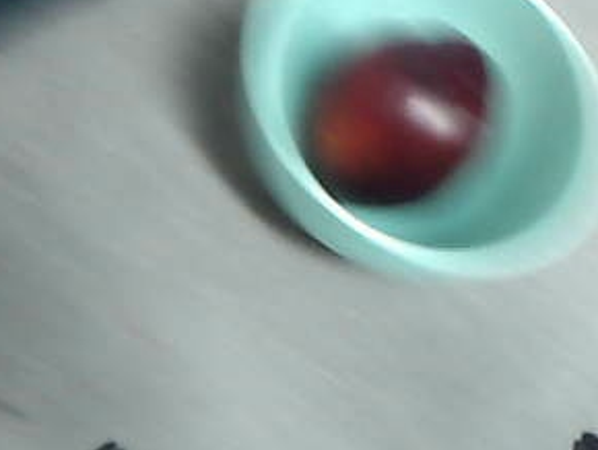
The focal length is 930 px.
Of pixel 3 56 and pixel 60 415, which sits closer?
pixel 60 415

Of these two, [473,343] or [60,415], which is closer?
[60,415]

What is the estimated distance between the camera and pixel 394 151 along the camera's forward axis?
303mm

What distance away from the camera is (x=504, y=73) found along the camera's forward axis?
341 mm

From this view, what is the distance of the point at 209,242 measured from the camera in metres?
0.310

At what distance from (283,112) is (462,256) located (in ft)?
0.252

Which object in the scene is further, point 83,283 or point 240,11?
point 240,11

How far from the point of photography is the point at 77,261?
0.294 metres

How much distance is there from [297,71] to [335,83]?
1.9cm

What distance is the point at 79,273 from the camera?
0.958 feet

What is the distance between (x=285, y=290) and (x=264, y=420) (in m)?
0.044

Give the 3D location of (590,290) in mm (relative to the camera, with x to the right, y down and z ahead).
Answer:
(111, 25, 351)

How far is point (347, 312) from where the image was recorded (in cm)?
31.6

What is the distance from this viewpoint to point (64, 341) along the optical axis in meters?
0.282

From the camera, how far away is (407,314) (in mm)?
323

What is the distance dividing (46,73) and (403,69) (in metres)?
0.117

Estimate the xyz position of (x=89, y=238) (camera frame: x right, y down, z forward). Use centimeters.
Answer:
(-6.5, 0.4, 29.8)

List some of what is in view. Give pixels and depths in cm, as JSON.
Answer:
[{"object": "plum", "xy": [394, 116], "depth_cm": 30.0}, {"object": "bowl", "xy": [545, 186], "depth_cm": 31.8}]
